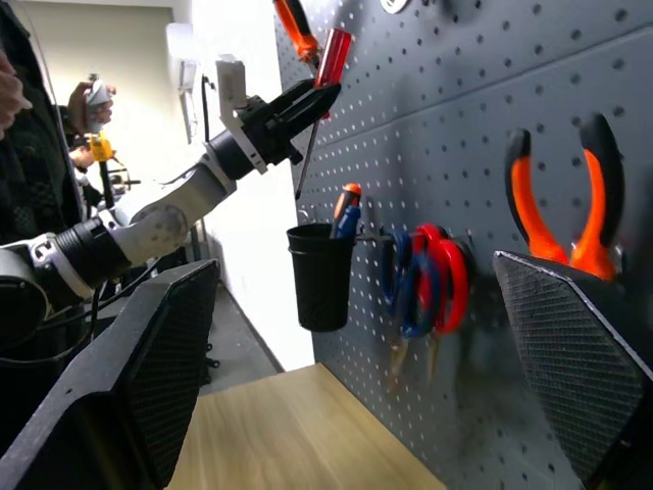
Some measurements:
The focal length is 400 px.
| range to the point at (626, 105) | 20.6 cm. |
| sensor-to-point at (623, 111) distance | 20.9 cm. |
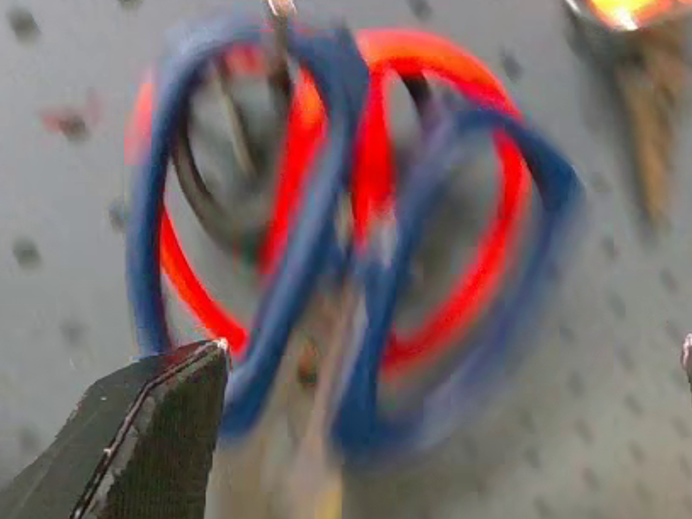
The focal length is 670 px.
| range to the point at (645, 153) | 21.6 cm. |
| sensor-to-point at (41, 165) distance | 17.1 cm. |
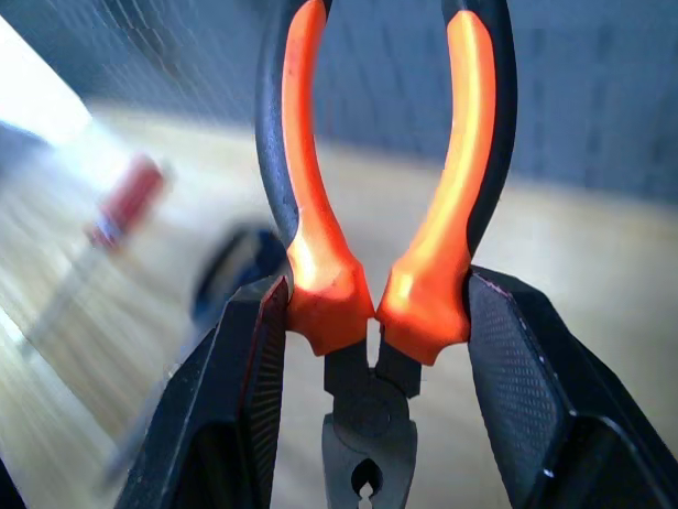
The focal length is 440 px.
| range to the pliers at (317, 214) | 9.1 cm. |
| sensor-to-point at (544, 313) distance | 7.2 cm. |
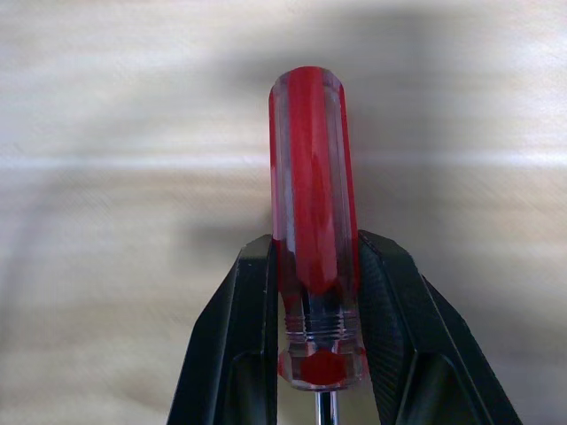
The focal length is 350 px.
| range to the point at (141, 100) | 13.0 cm. |
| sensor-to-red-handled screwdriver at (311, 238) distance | 8.6 cm. |
